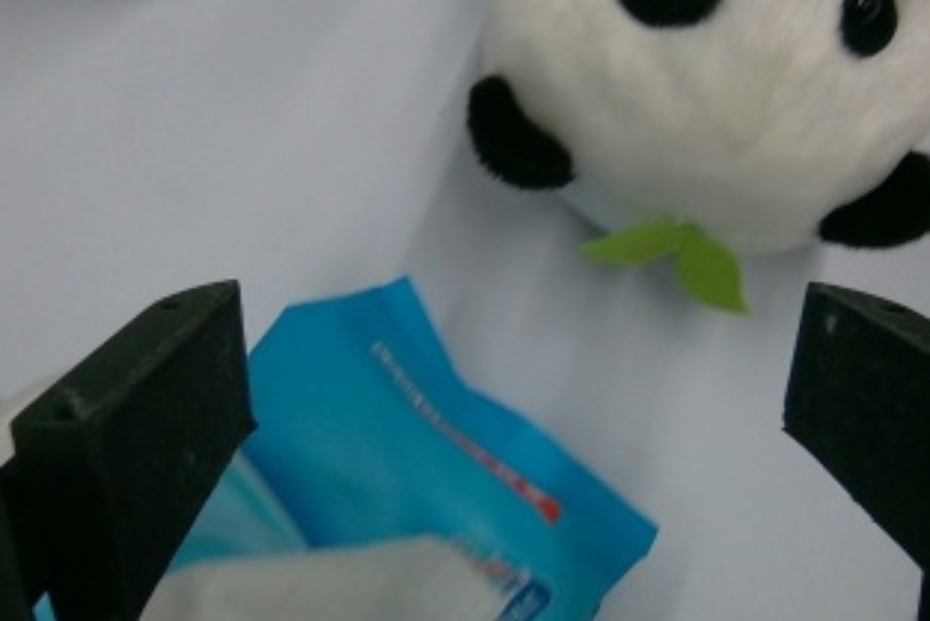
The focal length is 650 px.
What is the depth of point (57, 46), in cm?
30.0
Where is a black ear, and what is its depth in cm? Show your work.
Position in the image: (892, 215)
Opposite edges: (871, 190), (909, 240)
Span in pixels = √((909 − 871)² + (240 − 190)²) = 63 px
True span ≈ 1.7 cm
Distance = focal length × true span ÷ span in pixels = 650 × 1.7 ÷ 63 = 17.5 cm
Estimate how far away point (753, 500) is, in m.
0.202
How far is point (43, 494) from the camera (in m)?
0.062
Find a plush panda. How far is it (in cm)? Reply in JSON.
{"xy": [720, 46], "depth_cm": 16.4}
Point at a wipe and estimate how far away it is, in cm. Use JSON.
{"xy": [393, 456], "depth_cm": 15.2}
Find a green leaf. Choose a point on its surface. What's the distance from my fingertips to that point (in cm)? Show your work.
Where the fingertips would meet: at (515, 309), depth ≈ 11.4 cm
Green leaf: at (708, 268), depth ≈ 19.8 cm
Forward = object depth − fingertip depth = 19.8 − 11.4 = 8.4 cm
Right of the fingertips ≈ 6.7 cm
Down from the fingertips ≈ -0.7 cm
Total distance = √(forward² + right² + down²) = √(8.4² + 6.7² + (-0.7)²) = 10.8 cm
